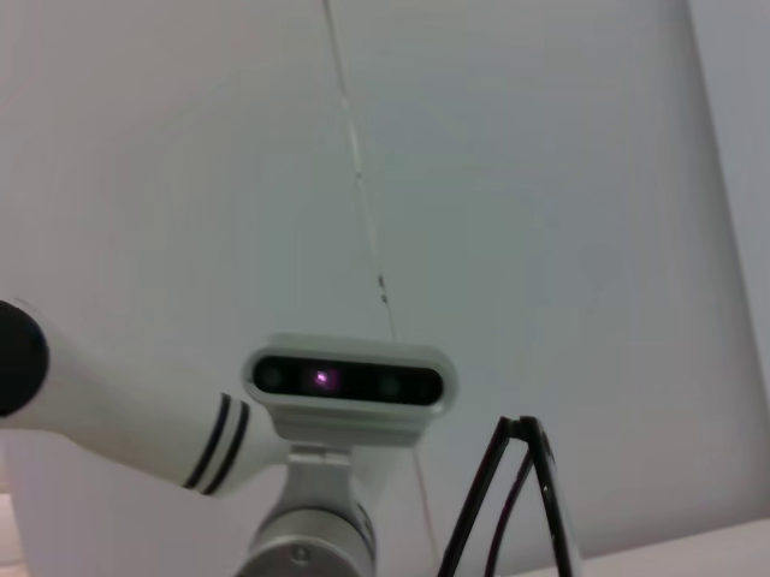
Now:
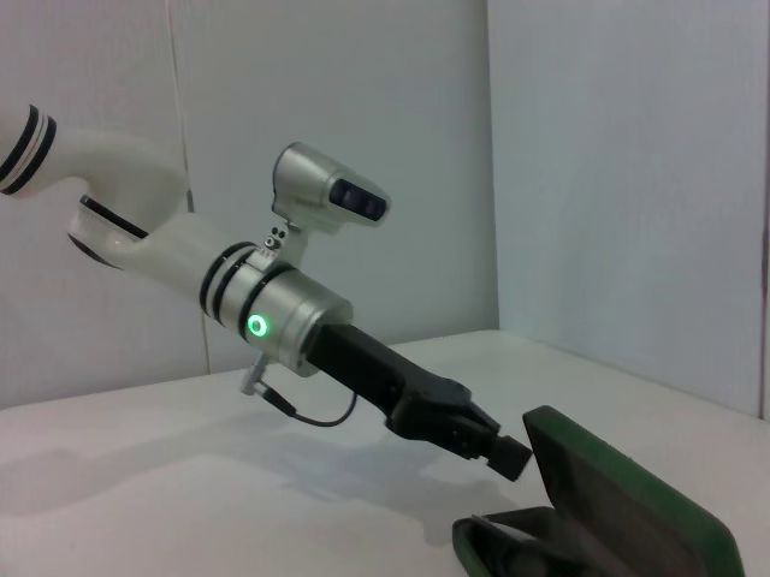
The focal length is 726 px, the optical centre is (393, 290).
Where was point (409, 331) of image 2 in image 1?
[679, 523]
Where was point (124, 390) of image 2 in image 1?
out of view
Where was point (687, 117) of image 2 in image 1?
out of view
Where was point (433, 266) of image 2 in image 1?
[701, 442]
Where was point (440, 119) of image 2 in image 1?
[689, 272]
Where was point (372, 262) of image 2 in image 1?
[622, 445]
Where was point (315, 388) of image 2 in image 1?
out of view
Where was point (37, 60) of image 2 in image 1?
[262, 284]
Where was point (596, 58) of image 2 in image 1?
out of view
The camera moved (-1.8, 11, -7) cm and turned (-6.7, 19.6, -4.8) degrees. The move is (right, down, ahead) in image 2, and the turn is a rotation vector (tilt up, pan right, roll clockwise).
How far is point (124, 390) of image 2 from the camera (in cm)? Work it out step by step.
In image 1: out of view, so can't triangulate
Depth ≈ 76.3 cm
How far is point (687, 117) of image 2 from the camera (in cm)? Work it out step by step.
In image 1: out of view, so can't triangulate
Depth ≈ 63.2 cm
